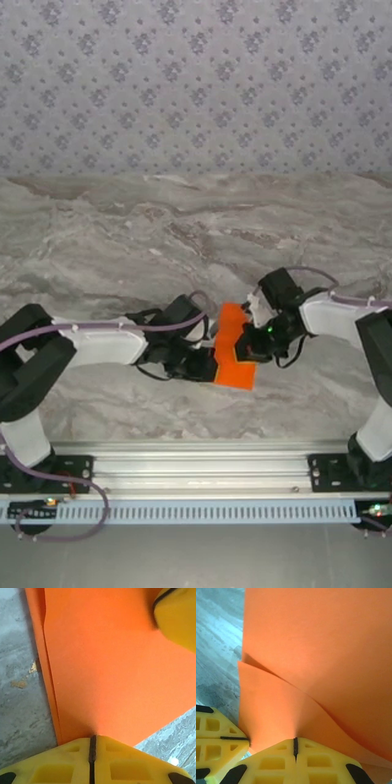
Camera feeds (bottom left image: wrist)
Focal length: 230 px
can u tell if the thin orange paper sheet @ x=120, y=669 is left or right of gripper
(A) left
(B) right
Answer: B
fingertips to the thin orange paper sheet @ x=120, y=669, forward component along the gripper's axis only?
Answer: 0.013 metres
